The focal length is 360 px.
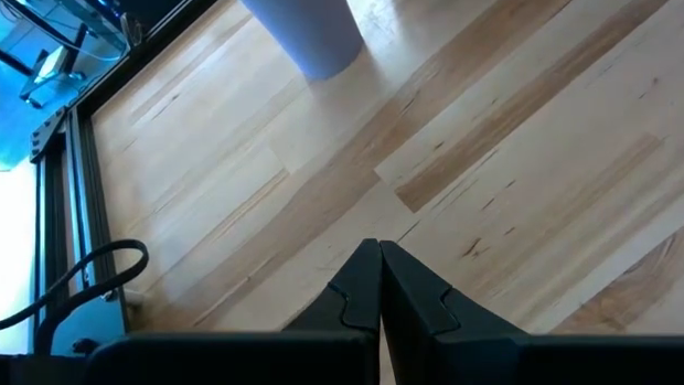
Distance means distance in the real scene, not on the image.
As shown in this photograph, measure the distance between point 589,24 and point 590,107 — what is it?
0.203 feet

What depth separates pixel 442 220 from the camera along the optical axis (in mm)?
201

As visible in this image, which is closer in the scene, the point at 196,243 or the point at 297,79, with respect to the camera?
the point at 196,243

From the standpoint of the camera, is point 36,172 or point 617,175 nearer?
point 617,175

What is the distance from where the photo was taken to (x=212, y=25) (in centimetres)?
42.5

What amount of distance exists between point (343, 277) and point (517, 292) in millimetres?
130

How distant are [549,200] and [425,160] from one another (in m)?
0.072

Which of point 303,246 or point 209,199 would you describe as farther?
point 209,199

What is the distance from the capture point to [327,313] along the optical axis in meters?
0.061

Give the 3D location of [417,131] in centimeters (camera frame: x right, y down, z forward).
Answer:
(4.9, -4.0, 23.4)

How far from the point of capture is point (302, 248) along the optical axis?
0.232m

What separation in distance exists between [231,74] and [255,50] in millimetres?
35

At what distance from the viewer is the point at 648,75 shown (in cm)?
18.8

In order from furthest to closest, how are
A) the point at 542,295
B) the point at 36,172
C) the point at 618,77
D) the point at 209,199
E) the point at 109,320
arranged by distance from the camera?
the point at 36,172 > the point at 209,199 > the point at 109,320 > the point at 618,77 > the point at 542,295

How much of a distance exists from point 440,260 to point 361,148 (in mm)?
96

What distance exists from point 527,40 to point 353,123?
12.6 cm

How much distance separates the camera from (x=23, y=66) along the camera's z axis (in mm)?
3055

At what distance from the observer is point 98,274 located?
28.6cm

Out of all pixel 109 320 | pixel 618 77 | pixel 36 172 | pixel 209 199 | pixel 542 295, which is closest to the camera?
pixel 542 295

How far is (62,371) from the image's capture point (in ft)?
0.724

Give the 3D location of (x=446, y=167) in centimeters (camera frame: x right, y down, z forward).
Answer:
(6.3, -1.5, 21.5)

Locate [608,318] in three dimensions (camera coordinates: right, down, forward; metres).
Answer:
(0.114, 0.054, 0.151)

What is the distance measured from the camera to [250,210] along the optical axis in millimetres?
266
